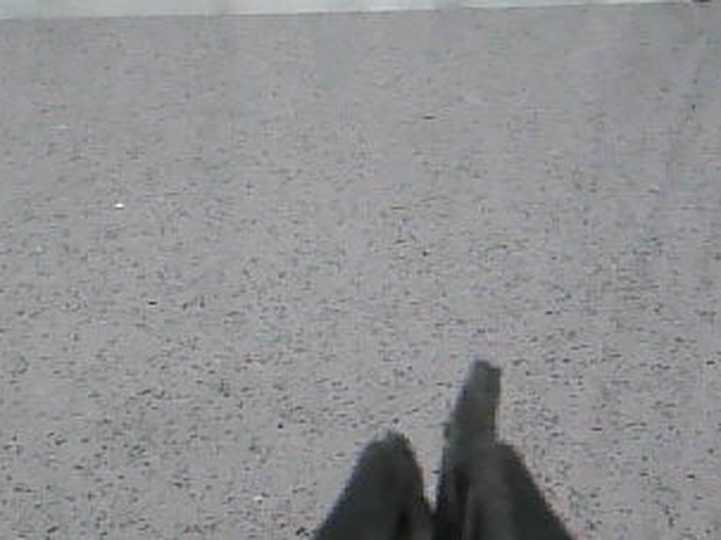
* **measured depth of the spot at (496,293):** 49.2 cm
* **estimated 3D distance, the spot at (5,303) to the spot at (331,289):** 13.4 cm
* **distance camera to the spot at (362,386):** 43.9 cm
